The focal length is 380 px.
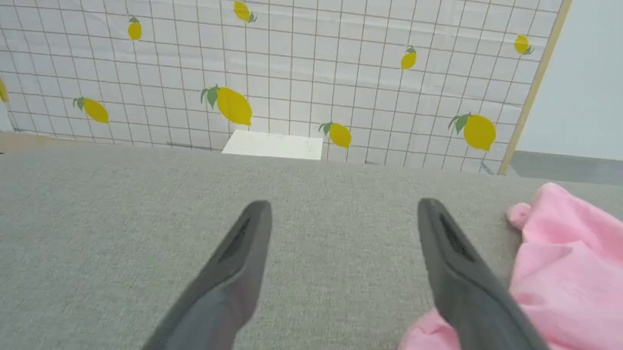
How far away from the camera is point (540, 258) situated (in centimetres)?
24.2

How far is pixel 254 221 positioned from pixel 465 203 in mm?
299

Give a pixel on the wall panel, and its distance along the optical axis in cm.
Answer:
(271, 36), 81.3 cm

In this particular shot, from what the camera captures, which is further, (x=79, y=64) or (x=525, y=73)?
(x=79, y=64)

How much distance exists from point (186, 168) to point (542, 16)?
767mm

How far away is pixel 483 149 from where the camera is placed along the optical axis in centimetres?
91.3

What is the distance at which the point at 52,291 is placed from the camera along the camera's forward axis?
0.800ft

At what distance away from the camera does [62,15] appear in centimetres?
81.8

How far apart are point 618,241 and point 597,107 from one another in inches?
38.45

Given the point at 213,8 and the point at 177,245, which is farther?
the point at 213,8

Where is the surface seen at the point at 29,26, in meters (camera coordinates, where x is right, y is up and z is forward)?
(-0.613, 0.324, 0.836)

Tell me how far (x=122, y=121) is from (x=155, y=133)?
3.23 inches

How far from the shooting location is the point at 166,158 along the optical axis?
0.404 metres

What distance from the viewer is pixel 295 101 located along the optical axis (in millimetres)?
887

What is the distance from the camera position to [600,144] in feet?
3.529

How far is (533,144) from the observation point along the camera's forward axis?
1.093 meters

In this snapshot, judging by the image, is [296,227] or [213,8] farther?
[213,8]

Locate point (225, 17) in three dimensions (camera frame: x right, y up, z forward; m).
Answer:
(-0.179, 0.328, 0.798)
